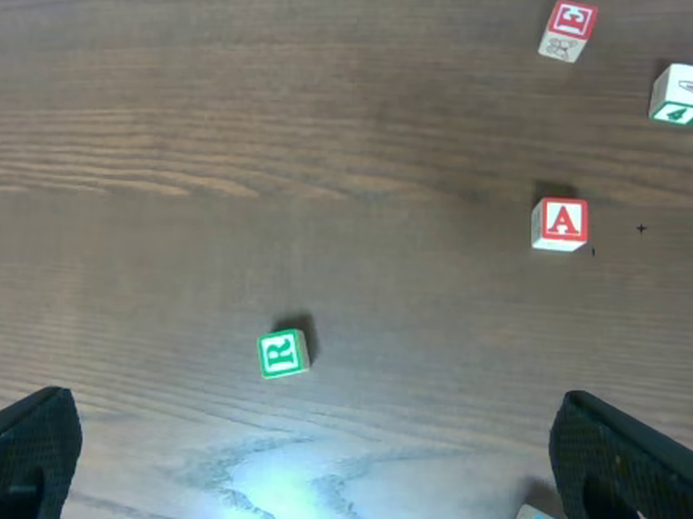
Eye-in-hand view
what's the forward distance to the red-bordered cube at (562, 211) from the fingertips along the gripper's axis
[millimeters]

The red-bordered cube at (562, 211): 253 millimeters.

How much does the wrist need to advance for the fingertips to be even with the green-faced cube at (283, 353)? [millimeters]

218 millimeters ahead.

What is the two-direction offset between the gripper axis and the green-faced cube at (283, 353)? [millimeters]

The in-plane displacement from the gripper axis to the green-faced cube at (283, 353) amounts to 19 millimeters left and 163 millimeters down.

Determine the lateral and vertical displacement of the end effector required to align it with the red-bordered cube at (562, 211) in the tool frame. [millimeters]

It's 173 millimeters right and 70 millimeters down in the gripper's frame.

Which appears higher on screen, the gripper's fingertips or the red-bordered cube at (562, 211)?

The red-bordered cube at (562, 211) is higher in the image.

